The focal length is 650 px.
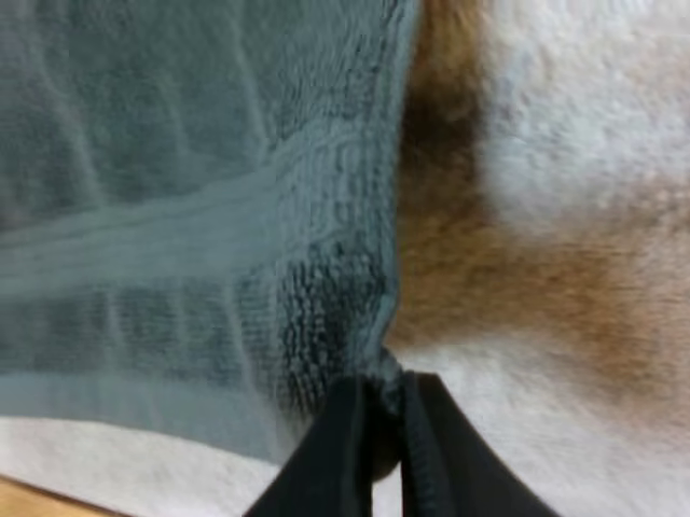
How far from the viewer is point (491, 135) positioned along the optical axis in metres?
0.18

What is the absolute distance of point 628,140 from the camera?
0.533ft

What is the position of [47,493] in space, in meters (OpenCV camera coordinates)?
(-0.144, 0.106, 0.312)

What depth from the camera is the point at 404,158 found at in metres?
0.19

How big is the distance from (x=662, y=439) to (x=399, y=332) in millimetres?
78

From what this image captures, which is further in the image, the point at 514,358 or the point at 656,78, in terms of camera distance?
the point at 514,358

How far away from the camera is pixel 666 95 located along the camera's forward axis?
15.6 cm

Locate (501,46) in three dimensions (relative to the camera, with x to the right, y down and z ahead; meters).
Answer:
(0.038, -0.057, 0.170)

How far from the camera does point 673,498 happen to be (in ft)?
0.58

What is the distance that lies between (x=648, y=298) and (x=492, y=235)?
43 mm

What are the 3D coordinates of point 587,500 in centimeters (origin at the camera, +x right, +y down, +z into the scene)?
(6.7, 6.7, 19.0)

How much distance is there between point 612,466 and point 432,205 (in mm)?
89

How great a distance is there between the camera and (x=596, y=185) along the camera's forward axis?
0.552 feet

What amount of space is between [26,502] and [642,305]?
0.968 ft

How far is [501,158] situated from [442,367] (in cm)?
6.6

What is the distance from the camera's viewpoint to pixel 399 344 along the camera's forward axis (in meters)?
0.21

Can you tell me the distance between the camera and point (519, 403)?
192 millimetres

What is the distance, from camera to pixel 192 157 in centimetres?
16.8
